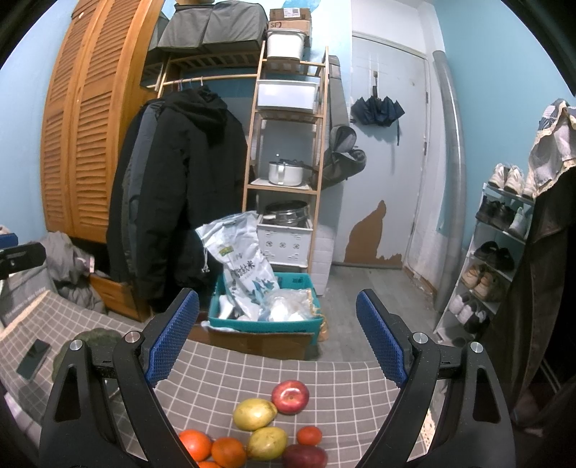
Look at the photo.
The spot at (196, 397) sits 0.341 meters from the camera.
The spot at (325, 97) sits 0.774 meters from the camera.
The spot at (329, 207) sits 1.189 meters from the camera.
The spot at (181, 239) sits 0.764 meters from the camera.
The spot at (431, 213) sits 1.478 meters from the camera.
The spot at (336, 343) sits 0.989 meters from the camera.
